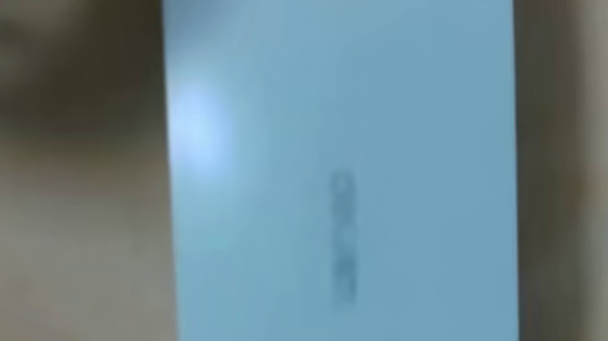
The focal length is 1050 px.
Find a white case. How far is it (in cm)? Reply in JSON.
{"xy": [338, 207], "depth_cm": 18.2}
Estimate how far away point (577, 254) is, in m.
0.204
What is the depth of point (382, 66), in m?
0.179
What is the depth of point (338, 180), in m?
0.182
